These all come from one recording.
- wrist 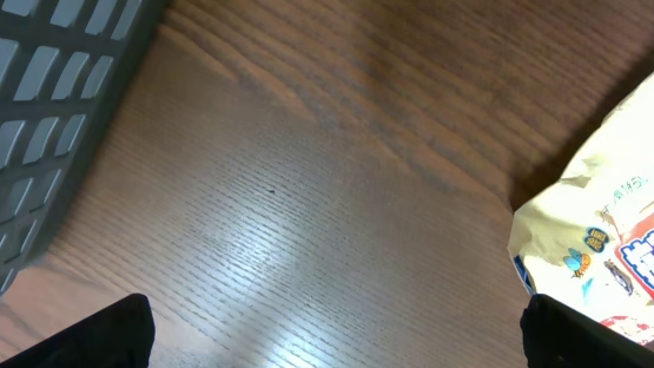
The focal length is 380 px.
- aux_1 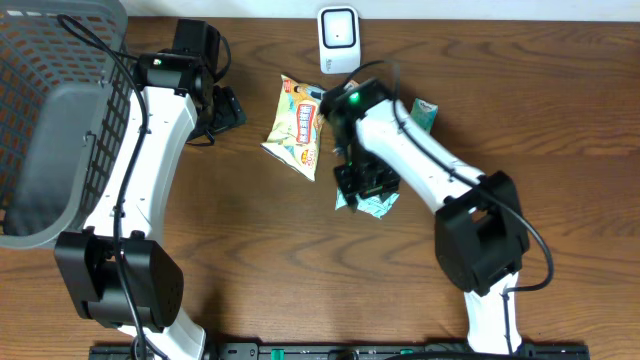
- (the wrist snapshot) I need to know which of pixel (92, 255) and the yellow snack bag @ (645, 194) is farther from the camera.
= pixel (92, 255)
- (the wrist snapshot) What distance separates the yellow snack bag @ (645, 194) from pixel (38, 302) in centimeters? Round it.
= 42
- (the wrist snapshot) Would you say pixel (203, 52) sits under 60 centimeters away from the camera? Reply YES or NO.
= YES.
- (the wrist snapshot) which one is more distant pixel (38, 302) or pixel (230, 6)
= pixel (38, 302)
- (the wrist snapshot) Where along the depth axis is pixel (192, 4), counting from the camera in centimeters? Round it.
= 25
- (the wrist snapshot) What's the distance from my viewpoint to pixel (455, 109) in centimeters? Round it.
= 24
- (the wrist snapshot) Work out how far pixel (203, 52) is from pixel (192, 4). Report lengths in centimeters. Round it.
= 3
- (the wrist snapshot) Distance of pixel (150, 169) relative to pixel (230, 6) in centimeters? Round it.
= 12
